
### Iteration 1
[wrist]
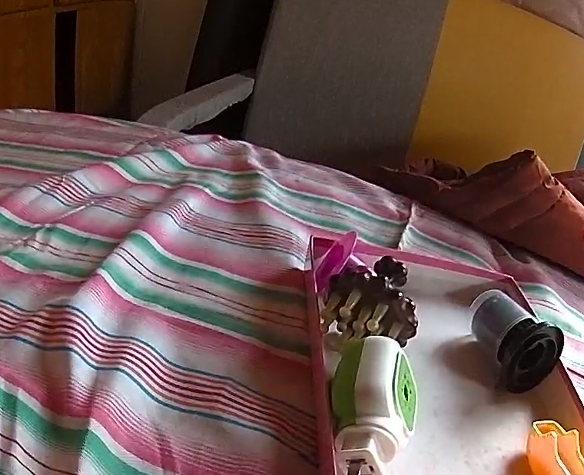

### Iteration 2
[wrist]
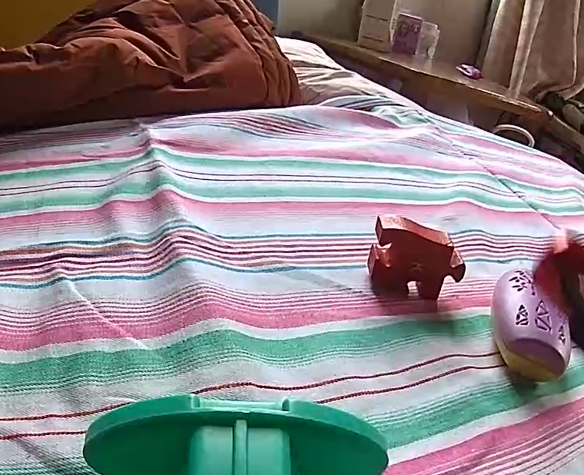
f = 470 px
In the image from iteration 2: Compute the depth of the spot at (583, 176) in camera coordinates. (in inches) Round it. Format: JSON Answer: {"answer_in": 25}
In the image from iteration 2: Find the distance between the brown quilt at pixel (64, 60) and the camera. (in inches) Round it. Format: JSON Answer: {"answer_in": 13}
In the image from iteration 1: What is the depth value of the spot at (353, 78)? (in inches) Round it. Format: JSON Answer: {"answer_in": 41}
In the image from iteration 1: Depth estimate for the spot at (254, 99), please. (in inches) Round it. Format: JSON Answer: {"answer_in": 44}
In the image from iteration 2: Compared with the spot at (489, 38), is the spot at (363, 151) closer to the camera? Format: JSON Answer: {"answer": true}
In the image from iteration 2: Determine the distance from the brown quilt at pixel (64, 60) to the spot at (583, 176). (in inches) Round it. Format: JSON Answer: {"answer_in": 27}
